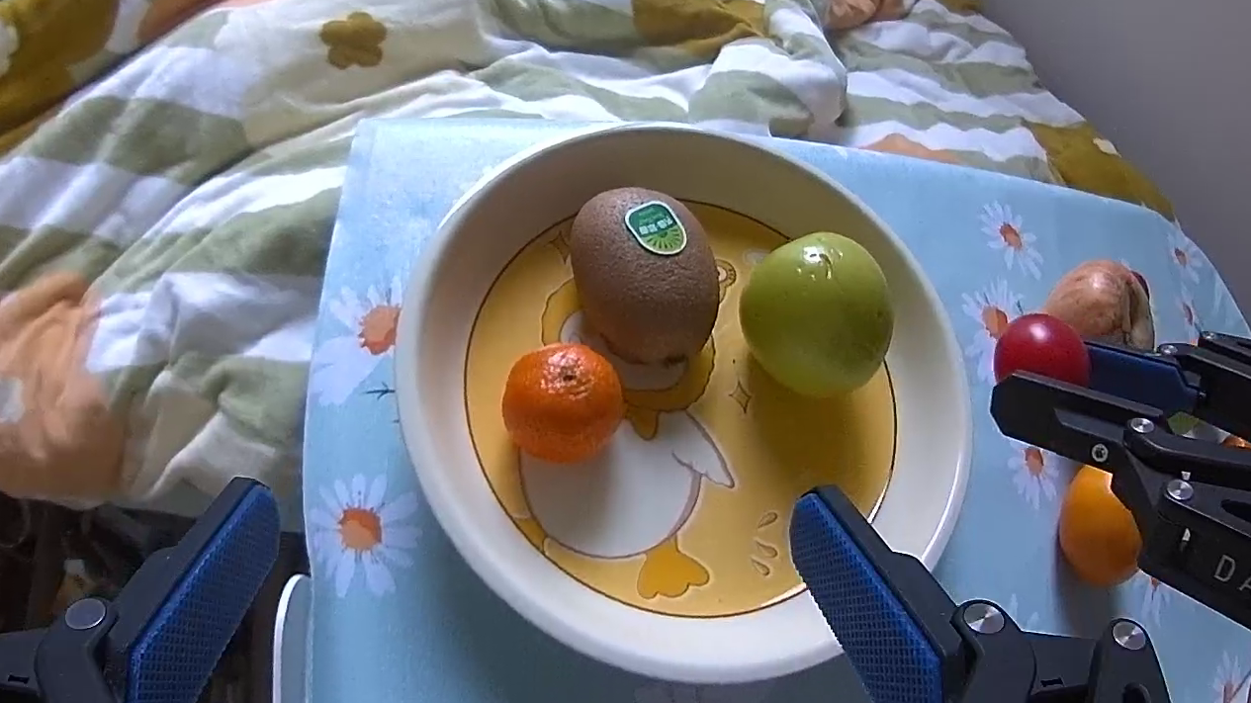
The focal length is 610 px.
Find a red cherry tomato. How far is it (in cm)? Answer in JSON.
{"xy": [1038, 342], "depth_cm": 12.6}
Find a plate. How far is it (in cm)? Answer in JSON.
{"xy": [649, 556], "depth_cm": 17.6}
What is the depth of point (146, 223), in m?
0.461
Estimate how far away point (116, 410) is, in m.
0.376
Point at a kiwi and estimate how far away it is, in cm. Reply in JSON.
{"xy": [643, 271], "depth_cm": 18.8}
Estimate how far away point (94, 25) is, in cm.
47.6
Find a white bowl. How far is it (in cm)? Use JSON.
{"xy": [544, 186], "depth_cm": 22.3}
